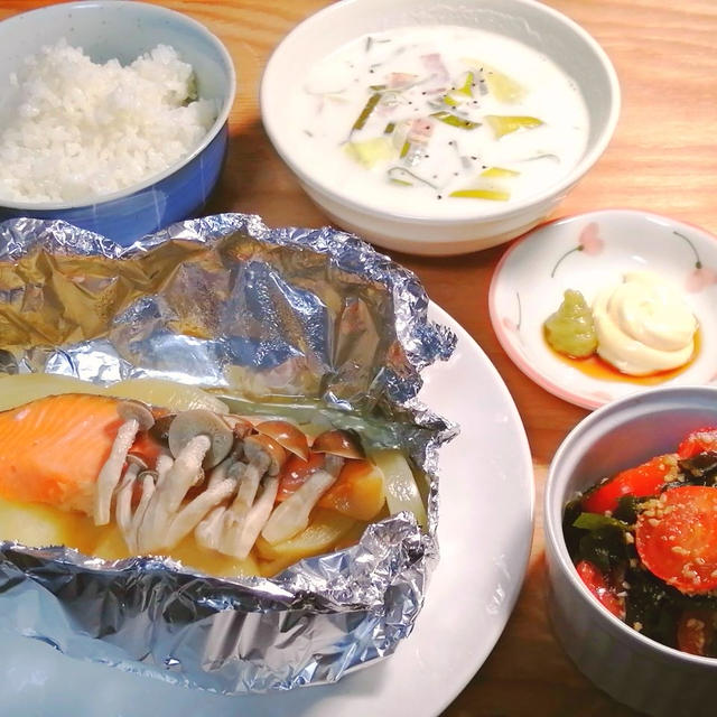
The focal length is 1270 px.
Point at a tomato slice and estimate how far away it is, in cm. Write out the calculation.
Position in the image: (630, 484)
Endpoints: (583, 508), (674, 462)
Size in pixels = sqrt((674 - 583)**2 + (508 - 462)**2) = 102 px
Physical size ~ 3.8 cm
Depth = focal length * physical size / size in pixels = 1270 * 3.8 / 102 = 47.3 cm
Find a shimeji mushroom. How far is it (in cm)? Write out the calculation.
Position in the image: (185, 474)
Endpoints: (157, 549), (214, 413)
Size in pixels = sqrt((214 - 157)**2 + (549 - 413)**2) = 147 px
Physical size ~ 5.7 cm
Depth = focal length * physical size / size in pixels = 1270 * 5.7 / 147 = 49.2 cm
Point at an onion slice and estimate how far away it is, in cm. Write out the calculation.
Position in the image: (400, 485)
Endpoints: (382, 450), (421, 527)
Size in pixels = sqrt((421 - 382)**2 + (527 - 450)**2) = 86 px
Physical size ~ 3.4 cm
Depth = focal length * physical size / size in pixels = 1270 * 3.4 / 86 = 50.2 cm
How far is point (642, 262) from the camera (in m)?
0.626
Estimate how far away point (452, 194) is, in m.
0.628
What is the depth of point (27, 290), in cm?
55.7
